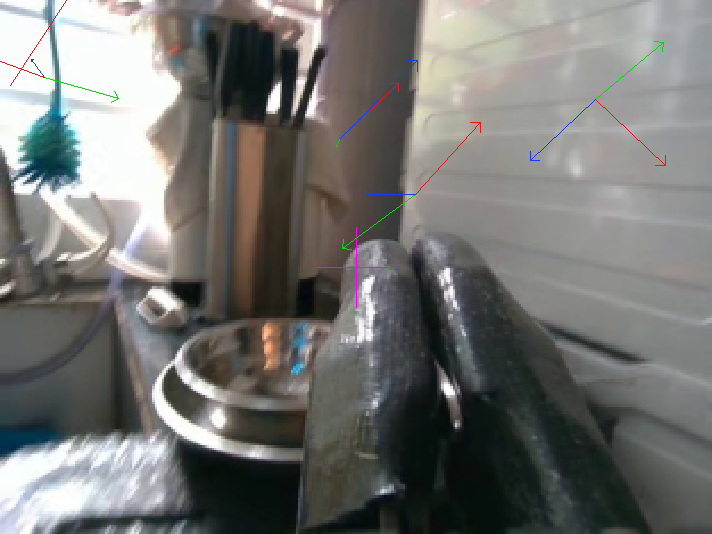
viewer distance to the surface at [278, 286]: 51.6 cm
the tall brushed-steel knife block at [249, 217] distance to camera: 49.0 cm
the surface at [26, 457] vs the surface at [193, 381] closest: the surface at [26, 457]
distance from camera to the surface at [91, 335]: 59.3 cm
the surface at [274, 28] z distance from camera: 50.4 cm
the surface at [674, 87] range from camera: 39.2 cm
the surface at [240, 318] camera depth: 50.3 cm
